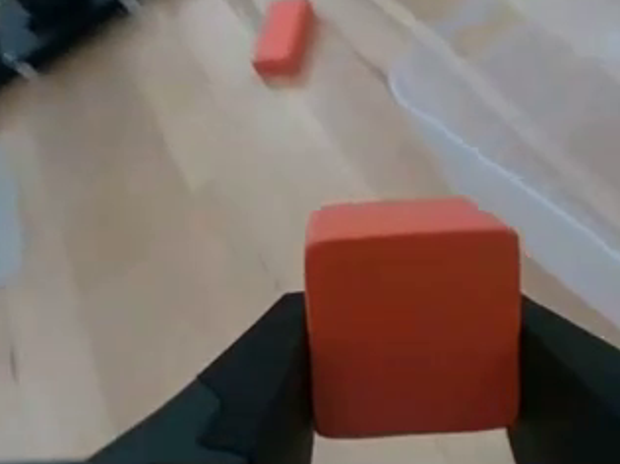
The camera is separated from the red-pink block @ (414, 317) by three inches.
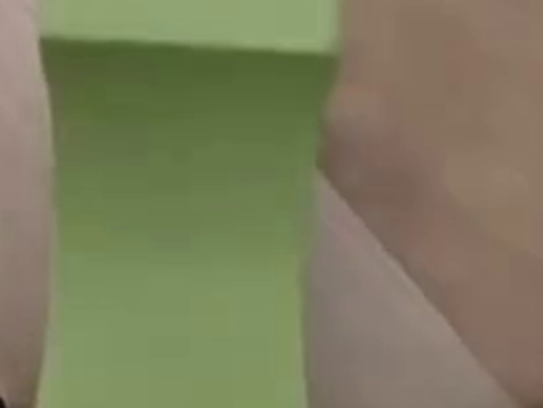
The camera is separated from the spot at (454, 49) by four inches.
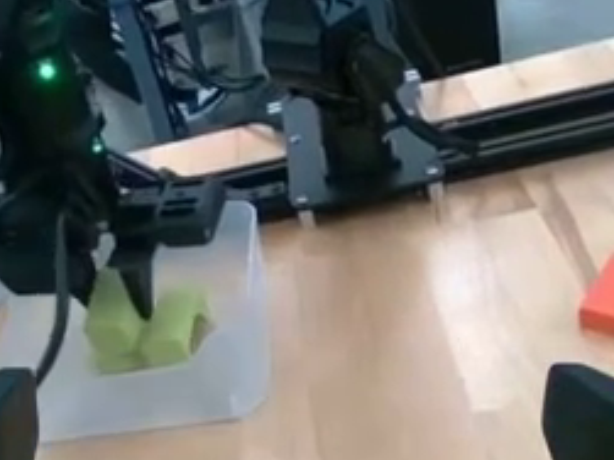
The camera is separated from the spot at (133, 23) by seventy-five inches.
